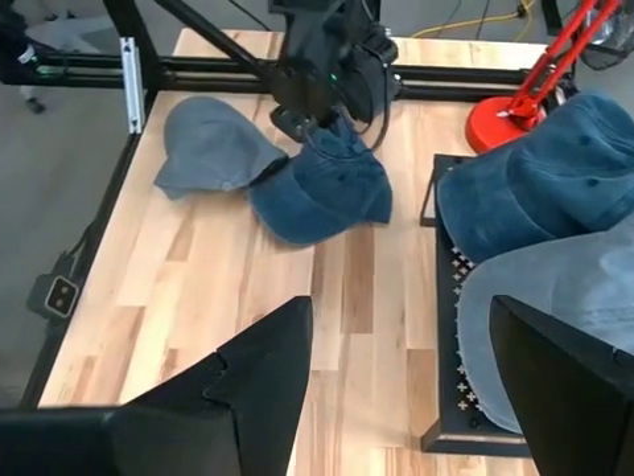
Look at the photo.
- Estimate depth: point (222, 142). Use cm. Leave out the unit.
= 67.5
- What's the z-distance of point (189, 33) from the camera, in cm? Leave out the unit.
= 90.6
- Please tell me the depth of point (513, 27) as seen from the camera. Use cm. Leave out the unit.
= 224.5
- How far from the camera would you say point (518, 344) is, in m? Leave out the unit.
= 0.085
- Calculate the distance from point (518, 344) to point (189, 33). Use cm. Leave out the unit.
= 97.7
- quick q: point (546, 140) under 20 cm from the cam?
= No
